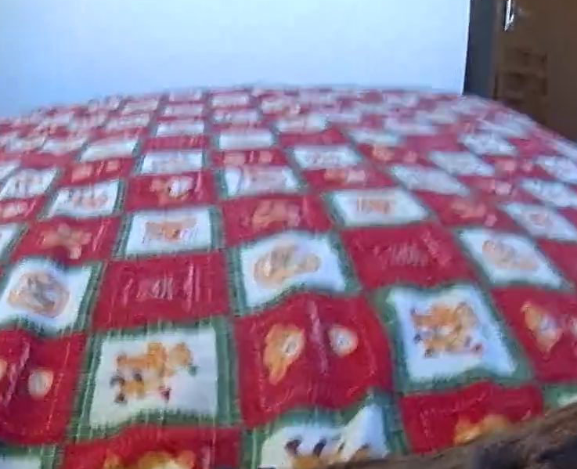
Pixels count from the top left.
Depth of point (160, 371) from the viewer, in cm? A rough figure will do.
Roughly 26 cm.

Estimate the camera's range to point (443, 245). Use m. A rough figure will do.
Somewhere near 0.38 m.

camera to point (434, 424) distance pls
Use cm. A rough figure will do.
It's about 22 cm away.

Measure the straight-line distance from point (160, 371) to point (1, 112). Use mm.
2064 mm

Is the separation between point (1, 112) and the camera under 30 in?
no

